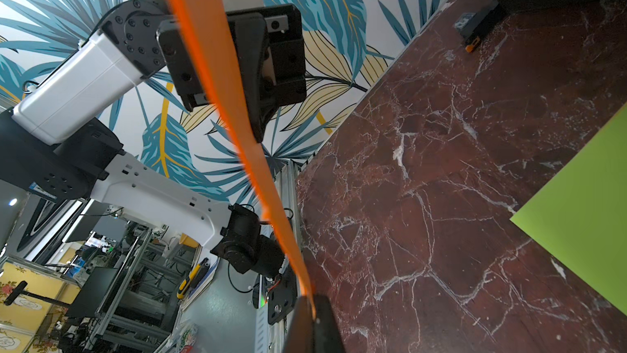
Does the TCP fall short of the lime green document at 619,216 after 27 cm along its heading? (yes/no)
no
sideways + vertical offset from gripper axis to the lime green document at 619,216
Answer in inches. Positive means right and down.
9.3, 1.9
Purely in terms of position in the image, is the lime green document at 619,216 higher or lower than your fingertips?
higher
